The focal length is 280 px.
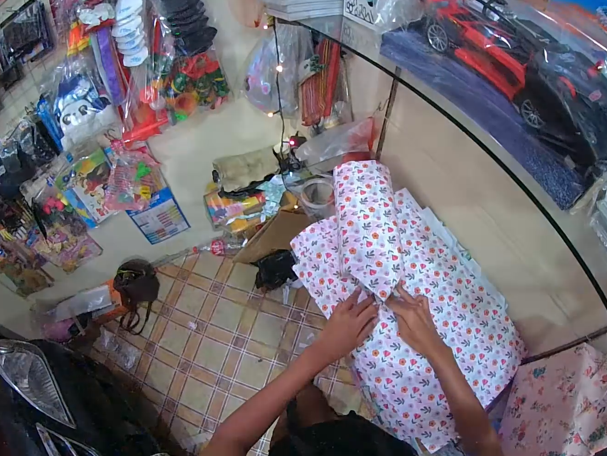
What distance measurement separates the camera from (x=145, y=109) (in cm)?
77.3

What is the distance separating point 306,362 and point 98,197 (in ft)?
3.677

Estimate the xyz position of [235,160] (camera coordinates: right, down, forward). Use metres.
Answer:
(-0.316, -0.312, 1.250)

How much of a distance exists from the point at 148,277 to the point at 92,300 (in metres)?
0.409

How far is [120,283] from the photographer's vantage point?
140.8 centimetres

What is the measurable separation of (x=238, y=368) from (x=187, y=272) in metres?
0.650

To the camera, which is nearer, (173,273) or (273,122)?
(273,122)

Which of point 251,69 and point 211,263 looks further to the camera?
point 211,263

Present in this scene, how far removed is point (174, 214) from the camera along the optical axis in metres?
1.382

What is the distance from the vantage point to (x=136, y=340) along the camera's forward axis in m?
1.354

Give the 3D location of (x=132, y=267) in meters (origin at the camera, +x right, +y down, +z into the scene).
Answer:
(-1.028, 0.219, 1.454)

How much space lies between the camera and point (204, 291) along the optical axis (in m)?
1.547

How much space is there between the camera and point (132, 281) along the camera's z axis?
1.440 metres

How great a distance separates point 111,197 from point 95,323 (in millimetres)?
880

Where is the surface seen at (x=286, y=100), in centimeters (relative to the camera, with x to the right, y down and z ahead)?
(-5.3, -37.3, 76.8)

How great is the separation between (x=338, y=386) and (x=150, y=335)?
1.106 m

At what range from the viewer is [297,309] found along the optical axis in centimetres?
151.2

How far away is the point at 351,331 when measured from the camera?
0.465 m

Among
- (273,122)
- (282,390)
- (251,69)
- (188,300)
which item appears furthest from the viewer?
(188,300)

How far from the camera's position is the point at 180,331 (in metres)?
1.419

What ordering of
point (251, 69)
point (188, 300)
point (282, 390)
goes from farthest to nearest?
point (188, 300)
point (251, 69)
point (282, 390)

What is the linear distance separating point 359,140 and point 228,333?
3.891 ft
